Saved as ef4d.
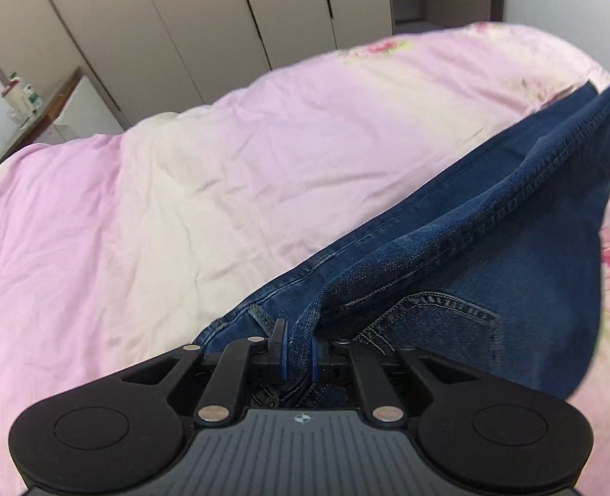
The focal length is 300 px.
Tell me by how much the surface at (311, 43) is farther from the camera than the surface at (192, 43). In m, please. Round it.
0.22

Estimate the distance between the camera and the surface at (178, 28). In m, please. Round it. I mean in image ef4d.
1.01

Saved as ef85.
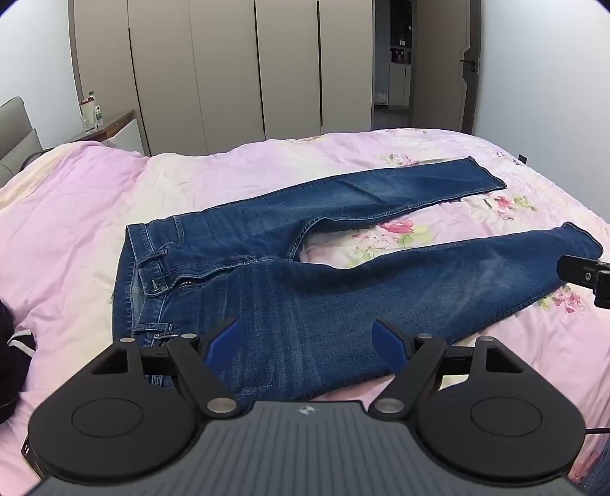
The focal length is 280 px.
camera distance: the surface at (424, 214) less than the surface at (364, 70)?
yes

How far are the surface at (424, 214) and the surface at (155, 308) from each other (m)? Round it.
0.52

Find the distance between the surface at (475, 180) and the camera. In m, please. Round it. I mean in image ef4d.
0.30

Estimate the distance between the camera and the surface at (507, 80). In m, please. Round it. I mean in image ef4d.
0.38

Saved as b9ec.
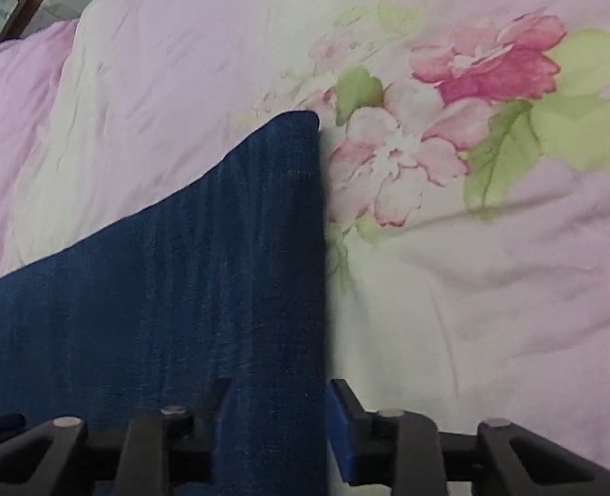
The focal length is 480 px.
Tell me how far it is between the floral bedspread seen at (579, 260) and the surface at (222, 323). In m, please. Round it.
0.15

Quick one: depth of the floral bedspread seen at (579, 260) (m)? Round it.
0.15

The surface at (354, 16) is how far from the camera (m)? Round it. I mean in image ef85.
1.42

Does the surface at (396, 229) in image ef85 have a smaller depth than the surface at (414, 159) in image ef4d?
no

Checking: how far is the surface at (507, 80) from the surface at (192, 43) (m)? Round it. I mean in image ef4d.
1.33

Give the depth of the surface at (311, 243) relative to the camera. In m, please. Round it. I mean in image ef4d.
0.30

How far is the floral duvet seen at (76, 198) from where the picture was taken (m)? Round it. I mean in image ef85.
0.56

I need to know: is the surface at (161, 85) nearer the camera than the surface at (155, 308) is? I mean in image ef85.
no

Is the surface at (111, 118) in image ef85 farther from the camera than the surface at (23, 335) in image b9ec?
yes

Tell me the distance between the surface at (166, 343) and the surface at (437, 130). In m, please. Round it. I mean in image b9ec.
0.17

